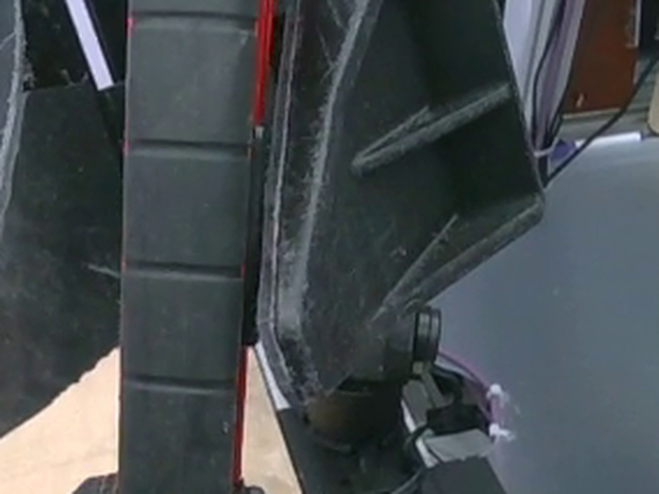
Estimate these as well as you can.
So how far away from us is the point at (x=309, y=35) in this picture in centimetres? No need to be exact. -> 14
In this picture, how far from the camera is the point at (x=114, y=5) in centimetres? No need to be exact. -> 22
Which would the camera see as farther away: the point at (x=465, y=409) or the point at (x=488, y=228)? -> point at (x=465, y=409)
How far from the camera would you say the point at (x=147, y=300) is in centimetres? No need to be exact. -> 12
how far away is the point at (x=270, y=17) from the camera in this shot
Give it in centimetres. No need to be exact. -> 14
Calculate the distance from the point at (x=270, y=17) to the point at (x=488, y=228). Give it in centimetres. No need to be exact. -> 6
